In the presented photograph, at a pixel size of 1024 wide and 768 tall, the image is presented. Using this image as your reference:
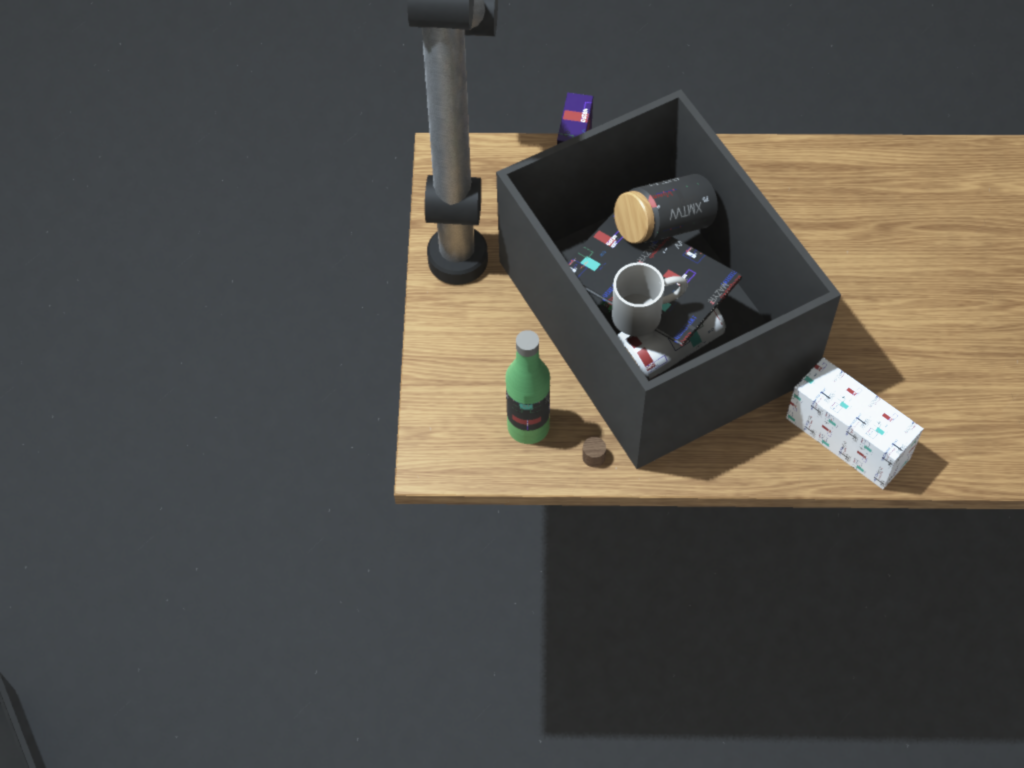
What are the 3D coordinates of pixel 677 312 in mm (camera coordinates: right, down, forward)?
(226, -98, 2204)

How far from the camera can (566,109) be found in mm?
2355

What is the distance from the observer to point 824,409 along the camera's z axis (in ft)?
7.17

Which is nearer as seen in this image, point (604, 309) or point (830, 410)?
point (830, 410)

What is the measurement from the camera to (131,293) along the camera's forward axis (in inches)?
133.77

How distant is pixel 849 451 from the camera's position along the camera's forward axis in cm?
221.4

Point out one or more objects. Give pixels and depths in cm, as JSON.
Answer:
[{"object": "box", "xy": [853, 423], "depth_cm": 217.1}, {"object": "mug", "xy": [641, 298], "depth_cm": 220.7}]

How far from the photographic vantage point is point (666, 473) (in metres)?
2.24

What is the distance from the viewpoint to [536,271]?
2.26m

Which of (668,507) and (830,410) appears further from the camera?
(668,507)

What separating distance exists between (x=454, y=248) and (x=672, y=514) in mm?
983

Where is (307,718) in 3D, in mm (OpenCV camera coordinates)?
(-372, 609, 2931)

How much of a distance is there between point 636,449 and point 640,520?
0.94 m

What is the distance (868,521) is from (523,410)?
3.844 ft

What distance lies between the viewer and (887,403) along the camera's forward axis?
2.19 meters

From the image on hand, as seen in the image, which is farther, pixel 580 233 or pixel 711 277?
pixel 580 233

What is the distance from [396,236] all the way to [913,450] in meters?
1.53

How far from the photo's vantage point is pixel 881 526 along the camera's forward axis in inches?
122.25
